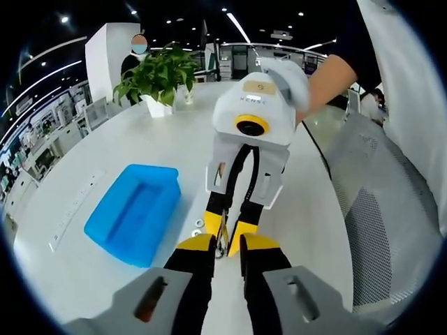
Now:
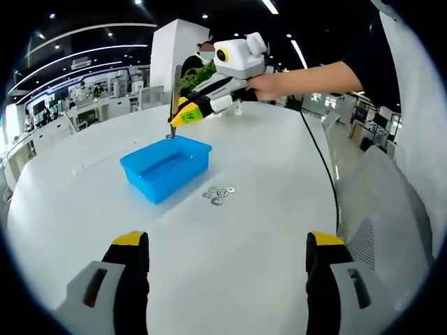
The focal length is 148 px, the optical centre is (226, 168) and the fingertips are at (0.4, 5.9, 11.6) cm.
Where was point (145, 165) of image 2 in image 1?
[110, 221]
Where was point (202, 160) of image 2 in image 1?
[173, 189]
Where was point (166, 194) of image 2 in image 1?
[151, 252]
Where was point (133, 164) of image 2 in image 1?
[98, 228]
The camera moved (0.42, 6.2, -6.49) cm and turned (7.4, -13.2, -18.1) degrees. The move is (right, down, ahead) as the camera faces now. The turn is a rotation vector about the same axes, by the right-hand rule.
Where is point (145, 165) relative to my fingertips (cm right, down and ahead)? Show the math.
In image 1: (110, 221)
Lens distortion: too large to triangulate
Depth ≈ 29.9 cm
Right of the camera ≈ -18.3 cm
Down from the camera ≈ -0.7 cm
From the fingertips = (right, down, depth) - fingertips = (-18.3, -0.7, 29.9) - (0.4, 5.9, 11.6) = (-18.7, -6.6, 18.3) cm
Between the fingers? no
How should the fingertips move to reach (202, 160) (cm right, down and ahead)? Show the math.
In image 1: (173, 189)
Lens distortion: small
With the camera's turn undone = (173, 189) rotated by (-7.4, 13.2, 18.1) degrees = (201, 195)
Shift in y = 195 - 160 = 35 px
Pixels from centre = 195 - 168 = 27 px
Depth = (focal length × move down - pixels from centre × move ahead) / shift = (148 × 6.2 - 27 × (-6.49)) / 35 = (917.6 - (-175.23)) / 35 = 1092.83 / 35 = 31.2 cm
Right of the camera = (x - centre x) × depth / focal length = (202 - 226) × 31.2 / 148 = -5.1 cm
Down from the camera = (y - centre y) × depth / focal length = (160 - 168) × 31.2 / 148 = -1.7 cm
From the fingertips = (right, down, depth) - fingertips = (-5.1, -1.7, 31.2) - (0.4, 5.9, 11.6) = (-5.5, -7.6, 19.6) cm
Between the fingers? no
